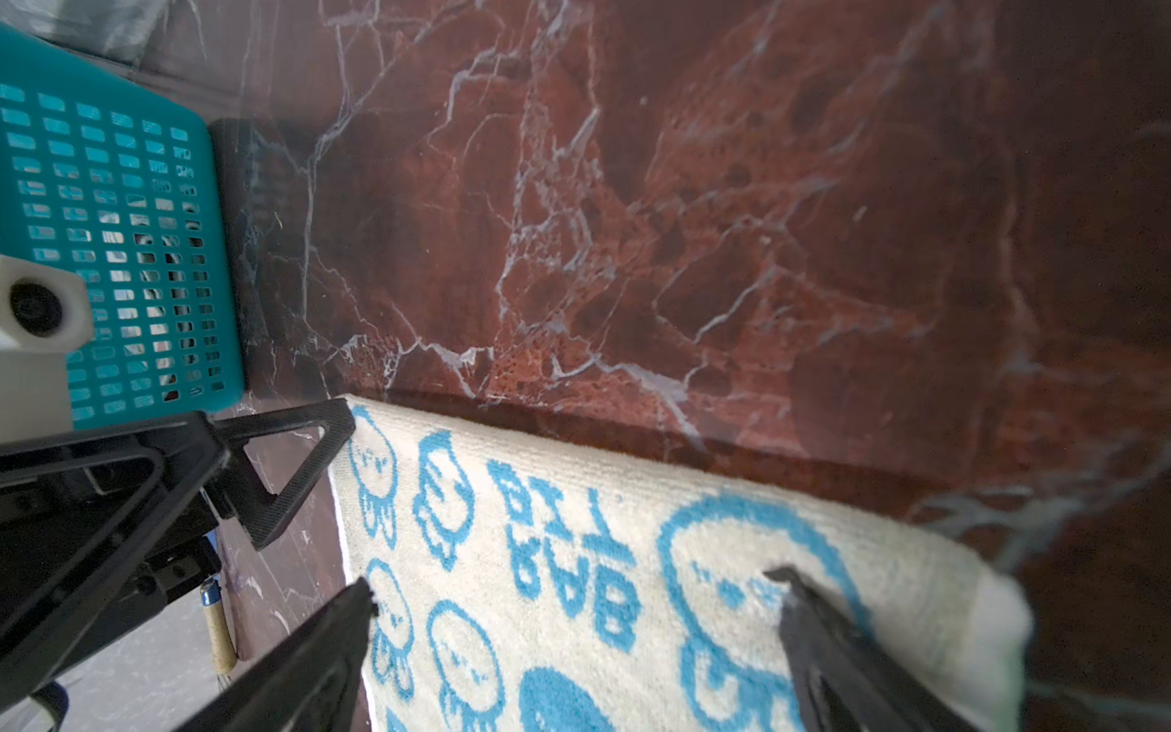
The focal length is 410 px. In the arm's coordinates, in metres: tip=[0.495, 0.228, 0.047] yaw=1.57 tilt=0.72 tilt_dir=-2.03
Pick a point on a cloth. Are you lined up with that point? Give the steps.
Cloth: at (579, 603)
Where the gripper would land if lowered vertically: (629, 543)
Gap right in the picture ≈ -0.018 m
Gap up in the picture ≈ -0.026 m
Picture right, in the arm's axes = (cos(yaw), sin(yaw)) = (cos(1.57), sin(1.57)) = (0.001, 1.000)
Picture up, in the arm's axes = (-sin(yaw), cos(yaw)) = (-1.000, 0.001)
Move = gap right * picture right + gap up * picture up = -0.018 * (0.001, 1.000) + (-0.026) * (-1.000, 0.001) = (0.026, -0.018) m
New position = tip + move = (0.495, 0.228) + (0.026, -0.018) = (0.521, 0.210) m
Distance to move = sqrt(0.026^2 + (-0.018)^2) = 0.032 m
Lined up (within 0.02 m)? 0.032 >= 0.02, so no
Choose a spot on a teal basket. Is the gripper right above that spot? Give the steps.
Teal basket: at (107, 163)
Where the gripper would land if lowered vertically: (629, 543)
Gap right in the picture ≈ -0.314 m
Gap up in the picture ≈ 0.136 m
Picture right, in the arm's axes = (cos(yaw), sin(yaw)) = (cos(1.57), sin(1.57)) = (0.001, 1.000)
Picture up, in the arm's axes = (-sin(yaw), cos(yaw)) = (-1.000, 0.001)
Move = gap right * picture right + gap up * picture up = -0.314 * (0.001, 1.000) + 0.136 * (-1.000, 0.001) = (-0.136, -0.314) m
New position = tip + move = (0.495, 0.228) + (-0.136, -0.314) = (0.359, -0.086) m
Distance to move = sqrt((-0.136)^2 + (-0.314)^2) = 0.342 m
Lined up (within 0.02 m)? 0.342 >= 0.02, so no
